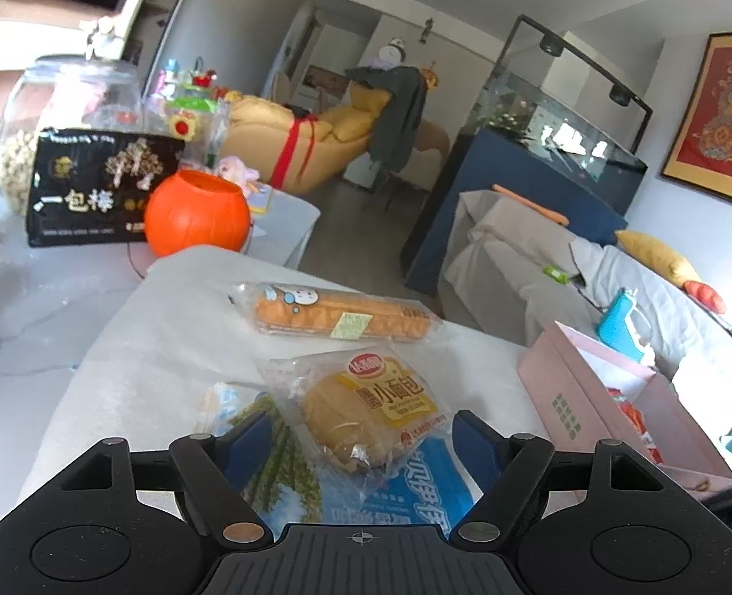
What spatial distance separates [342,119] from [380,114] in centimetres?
22.3

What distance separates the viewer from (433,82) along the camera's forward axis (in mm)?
4757

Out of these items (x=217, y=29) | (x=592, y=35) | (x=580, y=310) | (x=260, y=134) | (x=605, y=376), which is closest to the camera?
(x=605, y=376)

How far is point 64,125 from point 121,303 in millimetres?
268

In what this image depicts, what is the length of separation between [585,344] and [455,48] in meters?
5.398

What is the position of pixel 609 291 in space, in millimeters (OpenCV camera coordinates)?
(1080, -40, 1542)

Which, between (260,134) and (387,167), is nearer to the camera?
(260,134)

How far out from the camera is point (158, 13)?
176.8 centimetres

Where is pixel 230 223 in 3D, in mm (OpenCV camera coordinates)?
(-176, -97, 496)

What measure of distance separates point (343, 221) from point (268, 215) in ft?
5.851

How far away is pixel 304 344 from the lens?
0.918 feet

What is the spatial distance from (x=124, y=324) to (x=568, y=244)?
184.8cm

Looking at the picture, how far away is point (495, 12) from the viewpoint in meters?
3.508

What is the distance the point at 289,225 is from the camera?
2.889 feet

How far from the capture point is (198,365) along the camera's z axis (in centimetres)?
21.5

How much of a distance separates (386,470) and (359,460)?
1.8 centimetres

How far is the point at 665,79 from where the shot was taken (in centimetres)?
173.0

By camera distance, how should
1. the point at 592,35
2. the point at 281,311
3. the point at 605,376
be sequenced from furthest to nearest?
the point at 592,35
the point at 605,376
the point at 281,311

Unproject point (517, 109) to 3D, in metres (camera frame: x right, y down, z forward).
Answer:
(0.807, -1.010, 1.862)

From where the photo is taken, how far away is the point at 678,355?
1056mm

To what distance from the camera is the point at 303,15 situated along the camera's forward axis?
443.8 centimetres

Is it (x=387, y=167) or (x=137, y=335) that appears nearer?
(x=137, y=335)

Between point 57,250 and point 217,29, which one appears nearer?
point 57,250
